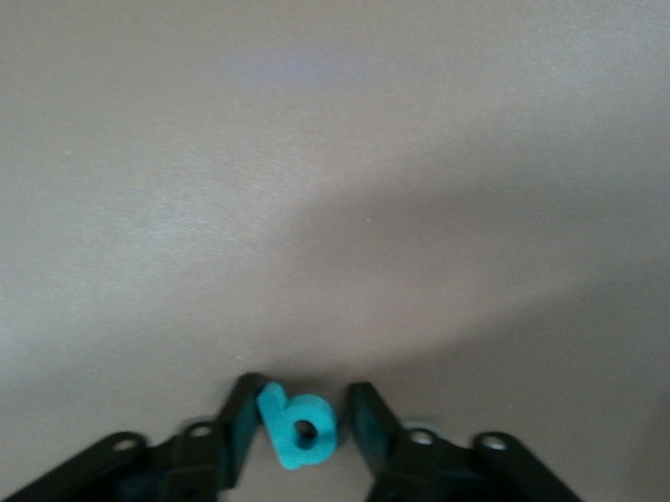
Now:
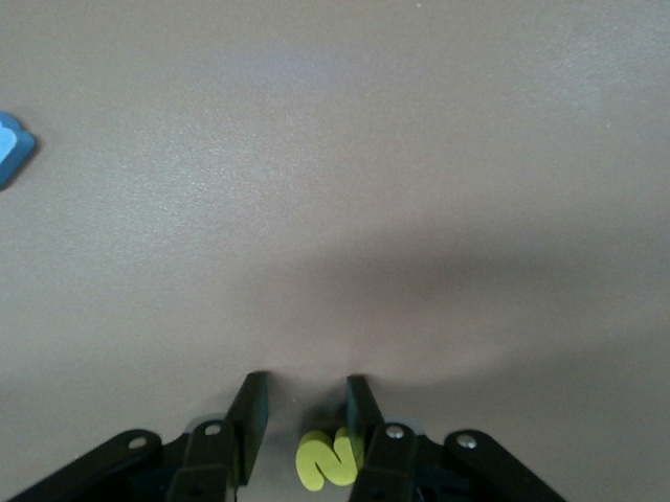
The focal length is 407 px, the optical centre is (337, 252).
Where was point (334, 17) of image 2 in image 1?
[165, 365]
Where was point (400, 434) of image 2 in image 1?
on the gripper
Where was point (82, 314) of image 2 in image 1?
out of view
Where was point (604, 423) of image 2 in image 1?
out of view
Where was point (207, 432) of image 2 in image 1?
on the gripper
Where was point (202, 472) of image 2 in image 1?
on the gripper
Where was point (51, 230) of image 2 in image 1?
out of view
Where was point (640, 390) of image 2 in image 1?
out of view
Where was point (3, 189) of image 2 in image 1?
out of view
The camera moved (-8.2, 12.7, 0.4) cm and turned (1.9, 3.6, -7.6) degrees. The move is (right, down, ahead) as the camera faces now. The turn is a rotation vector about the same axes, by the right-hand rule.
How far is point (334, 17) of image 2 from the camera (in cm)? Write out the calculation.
In image 1: (165, 365)
Lens distortion: small
With the camera's turn undone = (165, 365) rotated by (-1.9, -3.6, 7.6) degrees = (117, 357)
Shift in y = 357 − 17 = 340 px
Pixels from centre = 357 − 252 = 105 px
Depth = (focal length × move down − pixels from centre × move ahead) ÷ shift = (407 × 12.7 − 105 × 0.4) ÷ 340 = (5168.9 − 42) ÷ 340 = 5126.9 ÷ 340 = 15.1 cm
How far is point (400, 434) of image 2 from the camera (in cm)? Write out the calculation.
In image 1: it moves with the camera, so can't triangulate
Estimated depth ≈ 11.5 cm
